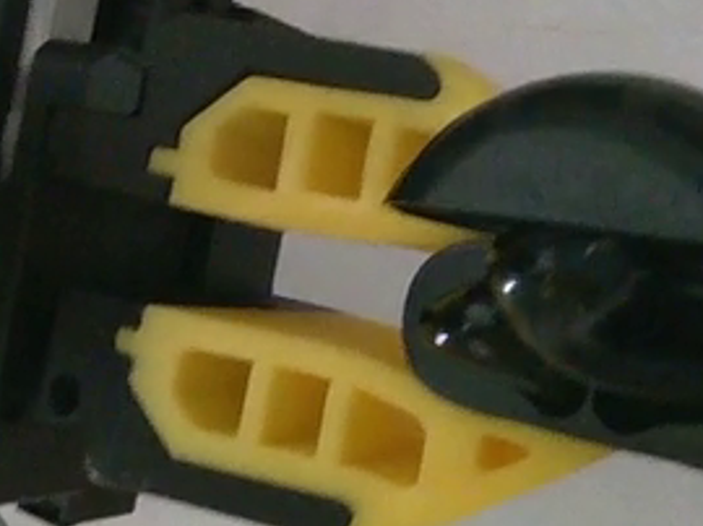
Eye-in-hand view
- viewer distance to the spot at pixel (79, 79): 14 centimetres.
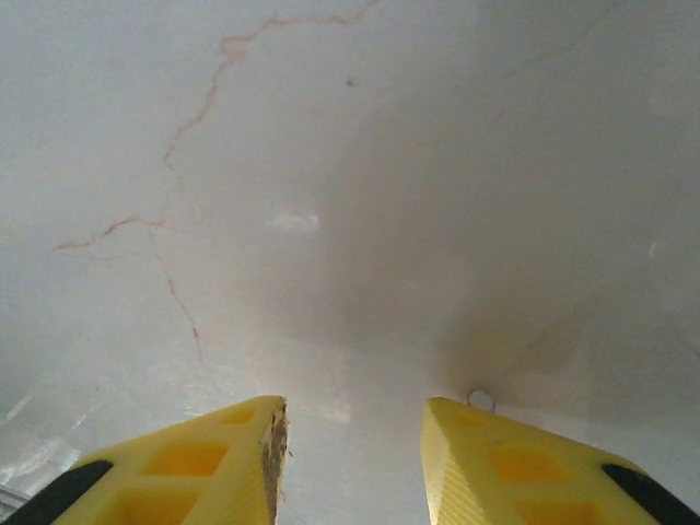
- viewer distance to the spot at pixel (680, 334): 7 centimetres.
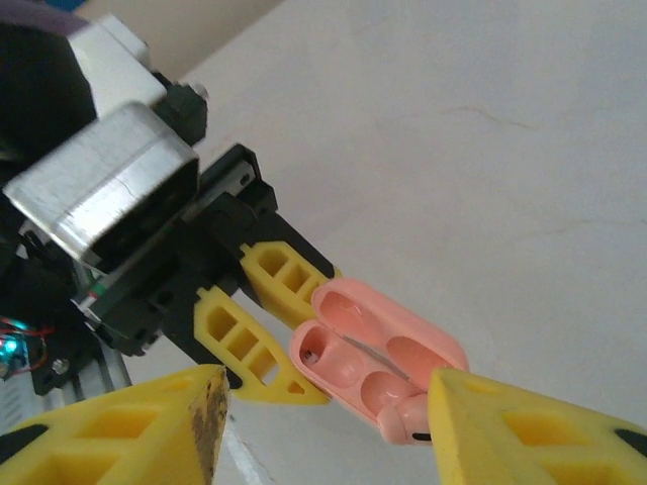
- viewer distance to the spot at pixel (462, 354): 13 centimetres.
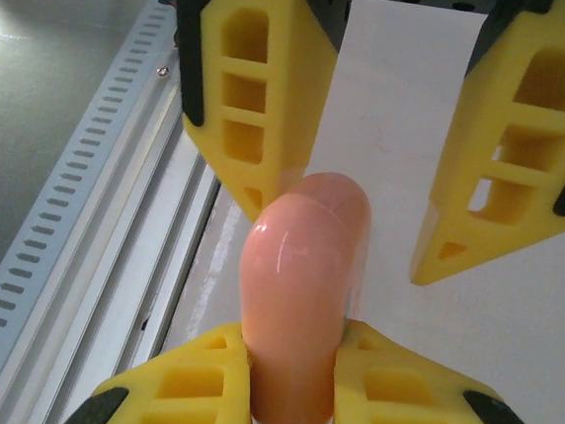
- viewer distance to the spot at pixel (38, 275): 27 centimetres.
